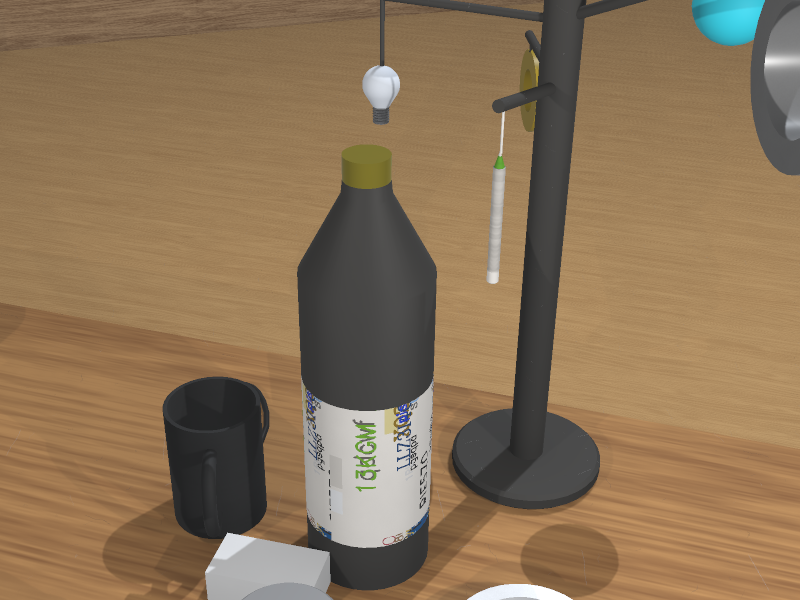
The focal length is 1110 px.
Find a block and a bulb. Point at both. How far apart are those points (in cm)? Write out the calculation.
Block: at (263, 567), depth ≈ 75.5 cm
Bulb: at (381, 91), depth ≈ 75.1 cm
Offset in the image plane ≈ 33.4 cm
Depth offset = 75.5 − 75.1 = 0.4 cm
Distance = √(offset in the image plane² + depth offset²) = √(33.4² + 0.4²) = 33.4 cm
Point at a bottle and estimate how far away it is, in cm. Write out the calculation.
Pixel: (367, 380)
Edges: (301, 367), (433, 367)
Apparent size = 433 − 301 = 132 px
Actual size ≈ 8.5 cm
Depth = focal length × actual size ÷ apparent size = 1110 × 8.5 ÷ 132 = 71.5 cm
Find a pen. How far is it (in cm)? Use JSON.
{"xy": [496, 220], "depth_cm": 70.2}
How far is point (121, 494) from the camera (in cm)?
86.1
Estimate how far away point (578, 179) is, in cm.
295.1
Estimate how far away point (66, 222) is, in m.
2.695
